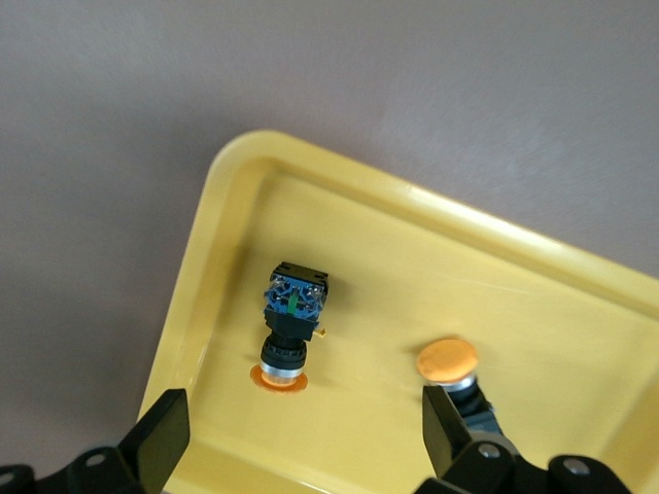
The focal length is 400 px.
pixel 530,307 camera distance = 25.7 cm.
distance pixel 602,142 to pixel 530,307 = 10.8 cm.
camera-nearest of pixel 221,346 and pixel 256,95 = Pixel 256,95.
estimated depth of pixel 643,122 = 22.7 cm.
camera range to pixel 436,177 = 24.5 cm.
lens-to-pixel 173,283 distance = 27.9 cm.
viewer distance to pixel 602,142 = 23.1 cm.
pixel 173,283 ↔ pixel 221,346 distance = 5.6 cm.
